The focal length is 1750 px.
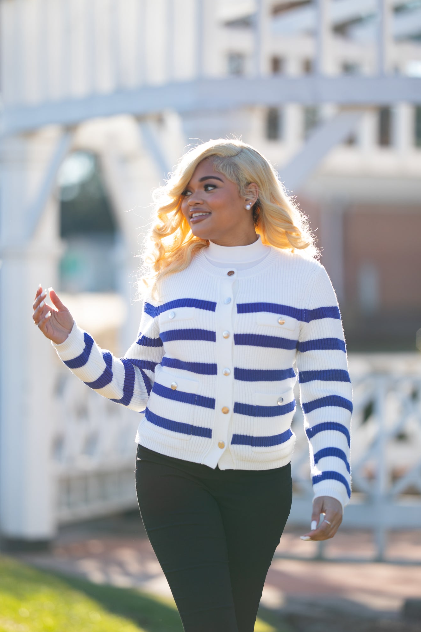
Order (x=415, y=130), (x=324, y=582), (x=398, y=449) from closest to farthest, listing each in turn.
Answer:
(x=324, y=582) < (x=398, y=449) < (x=415, y=130)

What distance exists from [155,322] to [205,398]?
1.39 feet

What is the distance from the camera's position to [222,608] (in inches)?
163

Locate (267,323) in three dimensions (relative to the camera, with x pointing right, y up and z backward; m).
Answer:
(0.14, -0.02, -4.44)

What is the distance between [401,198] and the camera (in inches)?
1634

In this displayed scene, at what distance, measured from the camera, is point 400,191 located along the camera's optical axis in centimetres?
3659

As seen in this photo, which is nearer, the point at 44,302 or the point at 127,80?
the point at 44,302

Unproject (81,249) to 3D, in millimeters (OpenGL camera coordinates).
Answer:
(-3997, 2050, -54381)

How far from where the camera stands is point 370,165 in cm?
1350

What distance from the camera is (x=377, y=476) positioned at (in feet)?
36.3

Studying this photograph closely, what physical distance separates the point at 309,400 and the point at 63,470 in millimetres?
8355

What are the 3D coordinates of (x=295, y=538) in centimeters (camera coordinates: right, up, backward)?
(62, -162, -1280)

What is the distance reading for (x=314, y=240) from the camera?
5390 millimetres

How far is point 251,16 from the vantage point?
15.0 meters

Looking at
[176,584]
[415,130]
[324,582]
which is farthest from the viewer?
[415,130]

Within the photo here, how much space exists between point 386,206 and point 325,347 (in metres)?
38.8

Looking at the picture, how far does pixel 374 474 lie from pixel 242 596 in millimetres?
10155

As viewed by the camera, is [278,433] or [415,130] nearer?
[278,433]

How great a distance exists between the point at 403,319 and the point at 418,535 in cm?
3044

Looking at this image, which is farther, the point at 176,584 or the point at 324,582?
the point at 324,582

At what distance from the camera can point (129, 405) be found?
4895 millimetres

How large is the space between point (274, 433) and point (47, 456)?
26.1 feet

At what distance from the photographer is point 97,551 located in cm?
1281
